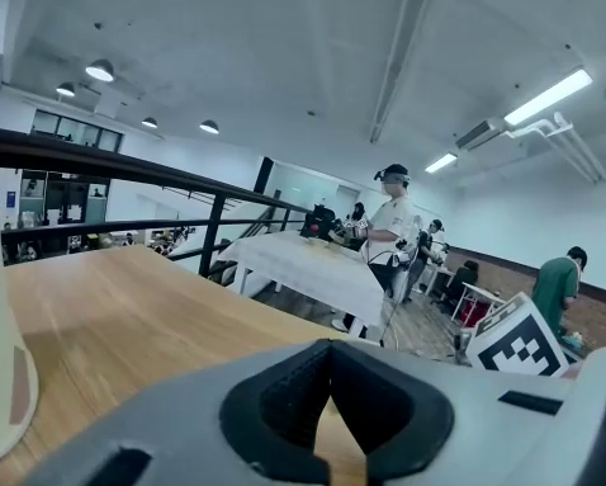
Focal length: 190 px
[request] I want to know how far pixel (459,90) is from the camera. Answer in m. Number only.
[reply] 1.78
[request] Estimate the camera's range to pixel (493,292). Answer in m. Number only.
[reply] 2.50
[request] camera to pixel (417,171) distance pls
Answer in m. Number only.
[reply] 4.41
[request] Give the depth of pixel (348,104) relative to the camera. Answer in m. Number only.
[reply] 3.40
